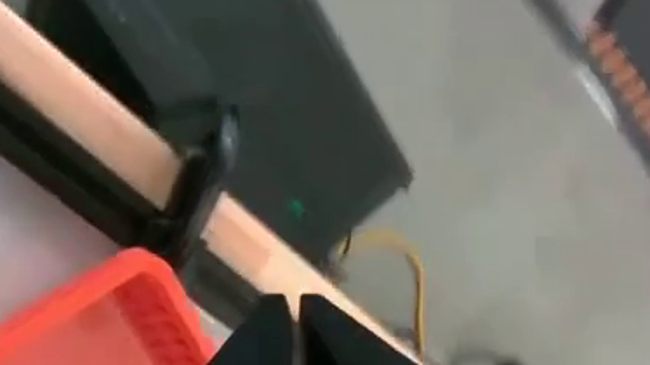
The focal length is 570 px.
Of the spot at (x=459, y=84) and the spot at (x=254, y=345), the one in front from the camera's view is the spot at (x=254, y=345).
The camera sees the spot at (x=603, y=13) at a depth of 5 ft.
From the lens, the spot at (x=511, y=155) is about 4 ft away.
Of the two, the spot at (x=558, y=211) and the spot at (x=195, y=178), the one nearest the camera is the spot at (x=195, y=178).
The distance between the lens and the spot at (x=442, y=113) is 4 ft.
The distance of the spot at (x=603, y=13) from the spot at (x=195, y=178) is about 5 ft.
